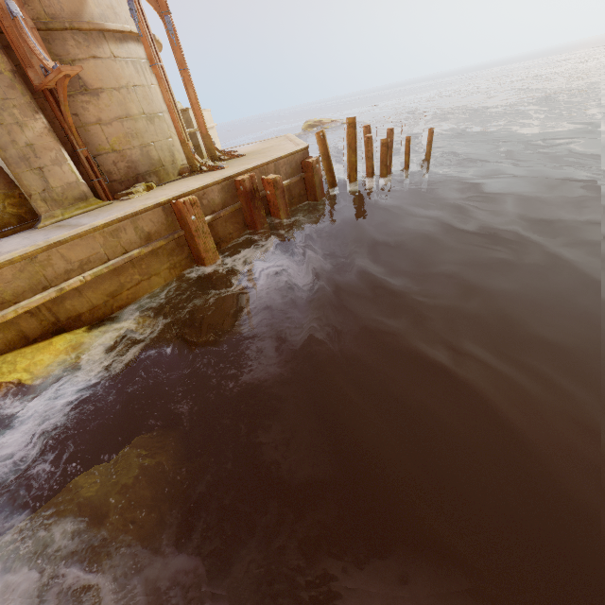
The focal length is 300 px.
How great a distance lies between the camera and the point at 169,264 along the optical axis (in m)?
6.49

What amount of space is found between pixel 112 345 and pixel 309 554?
451cm

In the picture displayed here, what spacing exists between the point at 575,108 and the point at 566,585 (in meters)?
26.4

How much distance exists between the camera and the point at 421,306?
18.4 feet

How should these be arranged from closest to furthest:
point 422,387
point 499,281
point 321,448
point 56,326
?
1. point 321,448
2. point 422,387
3. point 56,326
4. point 499,281

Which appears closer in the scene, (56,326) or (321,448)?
(321,448)

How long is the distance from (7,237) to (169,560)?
679cm

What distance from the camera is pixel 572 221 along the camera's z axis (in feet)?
23.4

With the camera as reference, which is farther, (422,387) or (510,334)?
(510,334)

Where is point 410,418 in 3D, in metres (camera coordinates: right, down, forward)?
(1.36, 1.46, 3.80)

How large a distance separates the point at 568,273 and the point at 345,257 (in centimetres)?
447

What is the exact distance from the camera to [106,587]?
98.5 inches

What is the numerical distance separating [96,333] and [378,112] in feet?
181

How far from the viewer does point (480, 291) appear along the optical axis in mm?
5625

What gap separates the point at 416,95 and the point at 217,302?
83.3 m

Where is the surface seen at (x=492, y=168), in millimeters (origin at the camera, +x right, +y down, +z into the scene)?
(7404, -5199, 11758)

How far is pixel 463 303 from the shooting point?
5430 millimetres

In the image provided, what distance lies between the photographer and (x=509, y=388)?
3.88m

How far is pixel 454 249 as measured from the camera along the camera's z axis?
7.14m

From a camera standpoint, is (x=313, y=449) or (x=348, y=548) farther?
(x=313, y=449)

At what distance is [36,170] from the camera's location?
6172 mm

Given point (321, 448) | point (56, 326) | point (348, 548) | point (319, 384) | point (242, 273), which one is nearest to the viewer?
point (348, 548)

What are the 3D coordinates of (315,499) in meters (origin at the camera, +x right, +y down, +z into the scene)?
(0.14, 2.11, 3.24)
